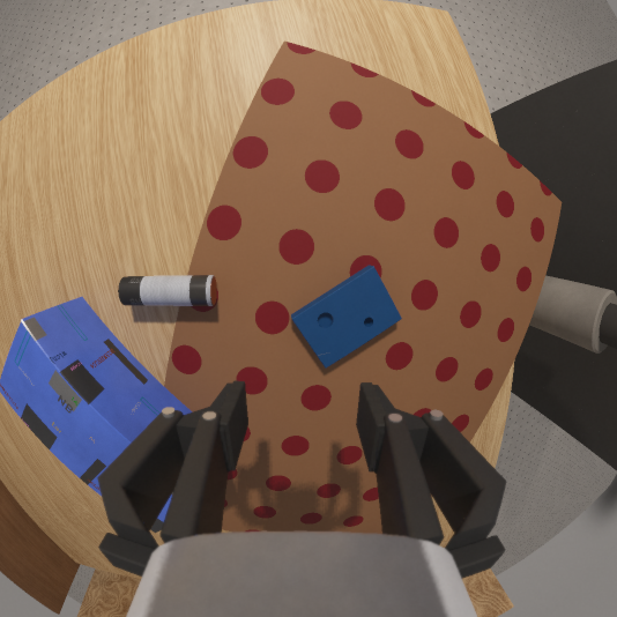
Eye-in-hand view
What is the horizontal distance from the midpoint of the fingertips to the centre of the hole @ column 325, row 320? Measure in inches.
1.1 inches.
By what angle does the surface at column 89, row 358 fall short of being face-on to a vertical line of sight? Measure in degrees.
90°.
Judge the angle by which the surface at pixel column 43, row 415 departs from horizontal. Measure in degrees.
0°.
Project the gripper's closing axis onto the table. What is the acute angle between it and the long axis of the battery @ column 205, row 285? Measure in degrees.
1°.
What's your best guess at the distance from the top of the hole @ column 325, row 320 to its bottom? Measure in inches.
0.2 inches.
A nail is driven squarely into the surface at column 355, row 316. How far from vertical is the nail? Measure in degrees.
0°.
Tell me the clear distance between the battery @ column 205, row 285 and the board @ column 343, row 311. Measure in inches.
2.1 inches.
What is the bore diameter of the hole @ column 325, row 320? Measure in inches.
0.4 inches.
